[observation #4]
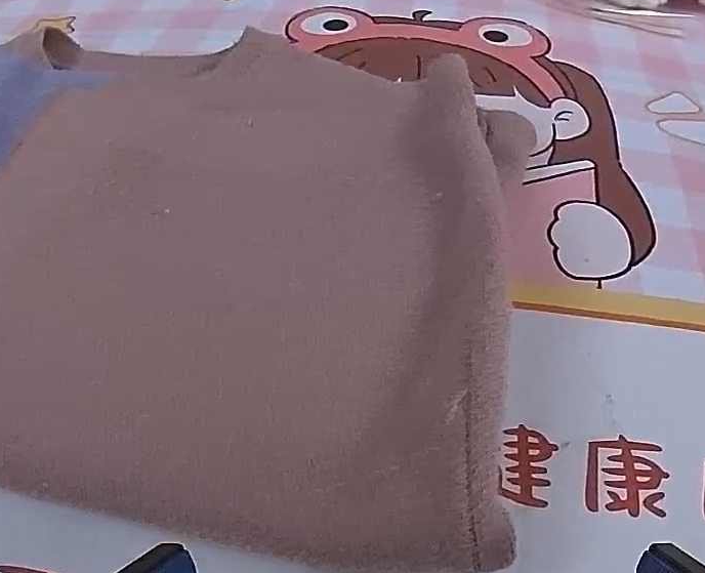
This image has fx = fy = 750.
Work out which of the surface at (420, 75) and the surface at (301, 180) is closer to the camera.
the surface at (301, 180)
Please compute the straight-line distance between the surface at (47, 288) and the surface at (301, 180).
0.100 m
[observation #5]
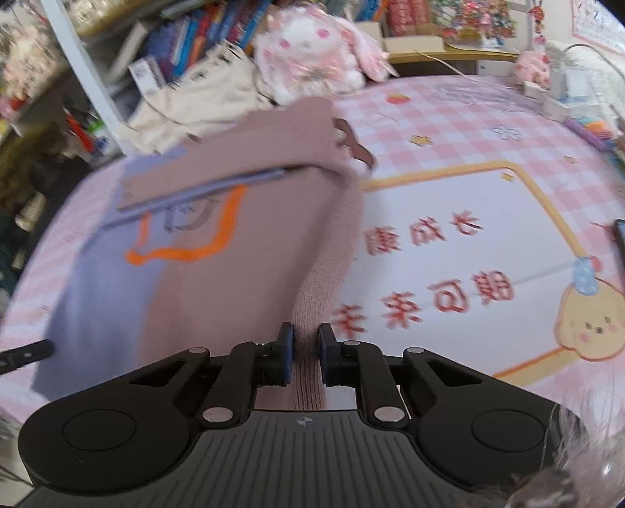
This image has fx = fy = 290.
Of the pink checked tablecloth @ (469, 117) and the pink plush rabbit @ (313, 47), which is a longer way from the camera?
the pink plush rabbit
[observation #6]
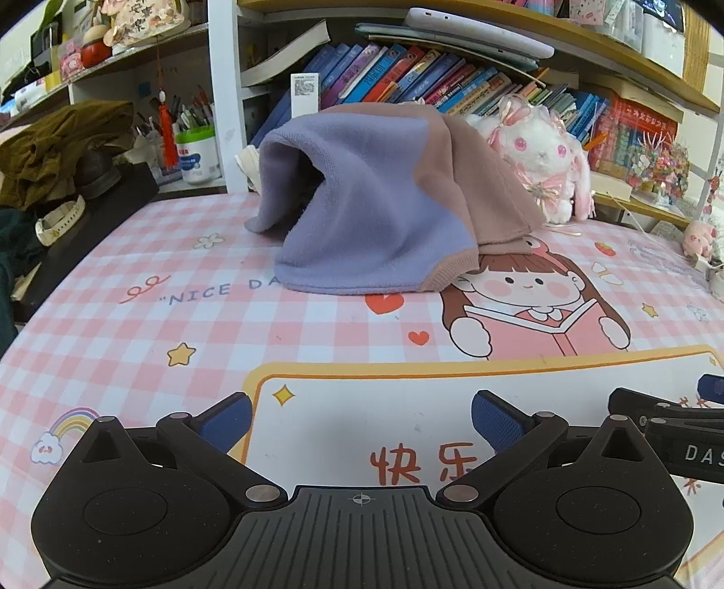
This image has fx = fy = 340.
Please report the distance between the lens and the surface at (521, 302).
0.295 m
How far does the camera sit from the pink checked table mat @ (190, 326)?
0.264 m
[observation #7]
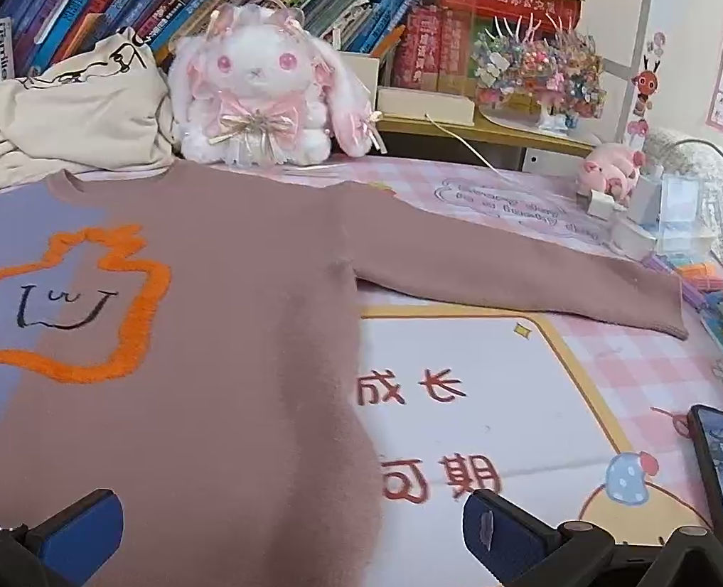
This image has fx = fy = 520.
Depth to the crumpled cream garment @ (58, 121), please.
0.500 m
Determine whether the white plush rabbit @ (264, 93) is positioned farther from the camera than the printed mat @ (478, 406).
yep
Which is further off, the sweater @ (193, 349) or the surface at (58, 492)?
the sweater @ (193, 349)
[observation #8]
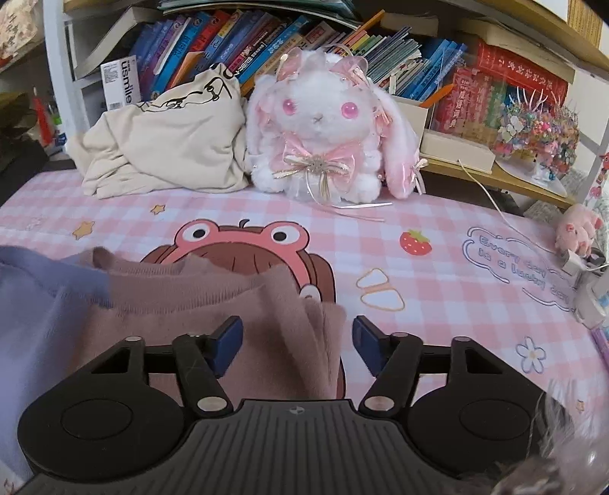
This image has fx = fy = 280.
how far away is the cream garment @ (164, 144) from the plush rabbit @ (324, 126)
0.227 m
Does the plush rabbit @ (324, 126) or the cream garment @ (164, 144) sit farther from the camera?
the cream garment
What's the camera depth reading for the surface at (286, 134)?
0.287 m
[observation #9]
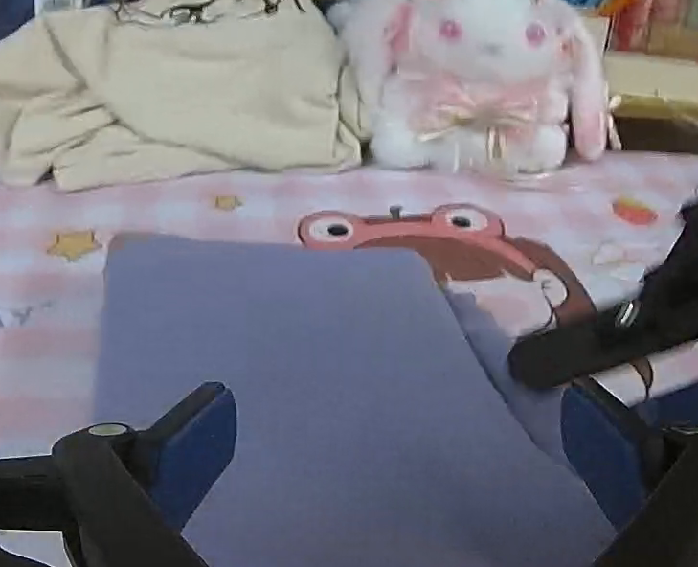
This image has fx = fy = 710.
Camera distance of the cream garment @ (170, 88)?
0.515 m
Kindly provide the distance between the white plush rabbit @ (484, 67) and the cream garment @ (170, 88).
0.235 m
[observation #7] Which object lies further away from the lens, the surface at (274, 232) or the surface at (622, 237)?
the surface at (622, 237)
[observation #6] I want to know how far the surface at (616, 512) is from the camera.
0.043 m
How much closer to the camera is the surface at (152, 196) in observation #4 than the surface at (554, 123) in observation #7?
0.407 m
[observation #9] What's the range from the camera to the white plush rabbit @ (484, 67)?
0.491 m
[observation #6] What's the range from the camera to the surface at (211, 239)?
0.380 m
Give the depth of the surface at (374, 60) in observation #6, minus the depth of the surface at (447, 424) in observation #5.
0.378 m
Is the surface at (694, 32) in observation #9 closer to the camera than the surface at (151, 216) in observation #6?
nope
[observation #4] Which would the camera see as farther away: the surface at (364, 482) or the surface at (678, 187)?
the surface at (678, 187)
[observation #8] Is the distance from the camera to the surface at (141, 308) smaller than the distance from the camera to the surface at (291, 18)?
yep
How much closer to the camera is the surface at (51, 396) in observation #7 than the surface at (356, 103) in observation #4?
0.088 m
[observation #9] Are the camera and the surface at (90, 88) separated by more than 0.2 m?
yep
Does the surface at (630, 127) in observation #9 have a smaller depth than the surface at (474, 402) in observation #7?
nope
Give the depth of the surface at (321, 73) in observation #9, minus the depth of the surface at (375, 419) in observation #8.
0.473 m
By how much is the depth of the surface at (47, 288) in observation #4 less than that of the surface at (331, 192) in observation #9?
0.260 m
